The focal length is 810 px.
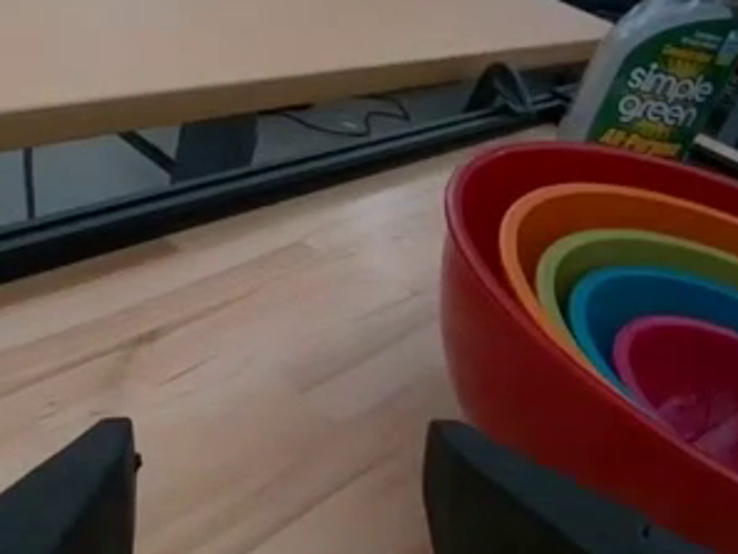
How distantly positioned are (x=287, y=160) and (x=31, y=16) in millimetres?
215

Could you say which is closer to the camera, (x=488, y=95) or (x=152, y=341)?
(x=152, y=341)

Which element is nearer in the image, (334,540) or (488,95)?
(334,540)

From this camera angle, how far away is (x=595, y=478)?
258mm

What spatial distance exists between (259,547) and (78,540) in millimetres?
231

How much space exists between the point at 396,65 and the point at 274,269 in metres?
0.32

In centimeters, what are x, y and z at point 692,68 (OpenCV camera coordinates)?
(23.5, -15.4, 66.0)

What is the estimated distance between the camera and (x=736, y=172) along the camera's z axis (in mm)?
817

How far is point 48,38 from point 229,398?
0.32m

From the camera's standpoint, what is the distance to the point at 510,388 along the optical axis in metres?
0.26

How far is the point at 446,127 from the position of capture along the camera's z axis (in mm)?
662

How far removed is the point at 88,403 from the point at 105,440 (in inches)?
9.53

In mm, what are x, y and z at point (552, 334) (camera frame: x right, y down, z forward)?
(60, 20, 286)

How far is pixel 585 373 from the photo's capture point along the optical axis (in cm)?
24.6

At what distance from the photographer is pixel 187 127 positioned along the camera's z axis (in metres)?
0.54

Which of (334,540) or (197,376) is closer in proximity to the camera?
(334,540)

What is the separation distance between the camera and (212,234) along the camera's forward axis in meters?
0.45

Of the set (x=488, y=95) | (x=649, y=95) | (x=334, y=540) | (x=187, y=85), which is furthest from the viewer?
(x=488, y=95)

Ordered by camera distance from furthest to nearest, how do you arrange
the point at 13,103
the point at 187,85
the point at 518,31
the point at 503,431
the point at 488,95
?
the point at 518,31
the point at 488,95
the point at 187,85
the point at 13,103
the point at 503,431

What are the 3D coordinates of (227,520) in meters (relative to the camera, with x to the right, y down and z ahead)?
(-0.053, 0.091, 0.292)

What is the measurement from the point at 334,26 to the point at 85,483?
0.70 m

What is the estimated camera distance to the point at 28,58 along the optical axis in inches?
19.28

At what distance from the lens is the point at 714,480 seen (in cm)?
23.3
